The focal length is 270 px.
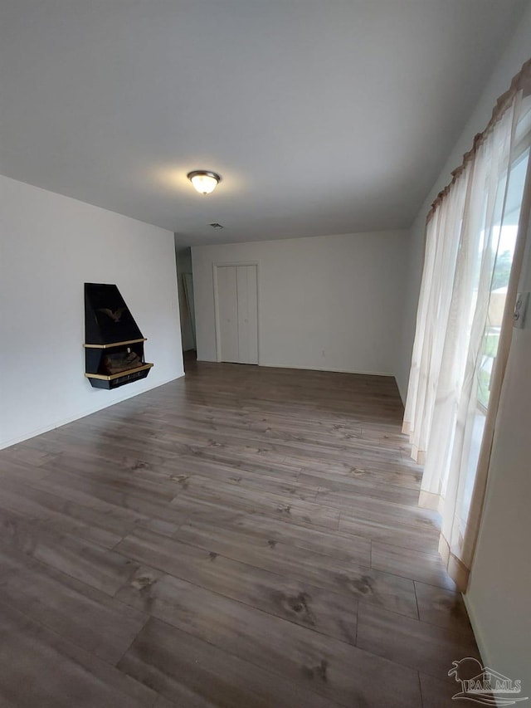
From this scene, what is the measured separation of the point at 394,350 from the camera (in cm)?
493

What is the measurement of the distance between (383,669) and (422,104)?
2.73m

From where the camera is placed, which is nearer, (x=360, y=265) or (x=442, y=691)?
(x=442, y=691)

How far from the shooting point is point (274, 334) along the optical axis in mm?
5641

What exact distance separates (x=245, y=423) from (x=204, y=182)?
2.44 m

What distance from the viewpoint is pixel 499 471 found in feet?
3.44

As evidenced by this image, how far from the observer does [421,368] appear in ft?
8.03

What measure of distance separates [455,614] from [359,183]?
318 cm

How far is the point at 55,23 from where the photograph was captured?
1.12 m

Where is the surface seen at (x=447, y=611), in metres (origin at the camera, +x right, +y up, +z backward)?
(0.82, -1.15, -1.23)

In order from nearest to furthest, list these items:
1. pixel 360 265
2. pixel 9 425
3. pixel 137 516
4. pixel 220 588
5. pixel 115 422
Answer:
pixel 220 588 → pixel 137 516 → pixel 9 425 → pixel 115 422 → pixel 360 265

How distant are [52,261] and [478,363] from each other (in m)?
3.82

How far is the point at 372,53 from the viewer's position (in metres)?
1.25

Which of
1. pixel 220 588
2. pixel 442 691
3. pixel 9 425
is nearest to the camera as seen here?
pixel 442 691

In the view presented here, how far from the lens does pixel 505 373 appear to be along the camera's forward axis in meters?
1.05

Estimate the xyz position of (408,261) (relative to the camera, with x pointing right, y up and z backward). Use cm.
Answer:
(233, 150, -447)

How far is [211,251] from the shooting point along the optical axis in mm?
5770

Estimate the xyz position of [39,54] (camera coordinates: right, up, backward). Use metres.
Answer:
(-1.05, 1.39, -1.27)

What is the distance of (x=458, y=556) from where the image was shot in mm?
1316

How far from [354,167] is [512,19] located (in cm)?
131

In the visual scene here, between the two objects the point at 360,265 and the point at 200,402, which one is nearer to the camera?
the point at 200,402

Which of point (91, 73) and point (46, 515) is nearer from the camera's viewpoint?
point (91, 73)

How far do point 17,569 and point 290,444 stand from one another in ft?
6.53
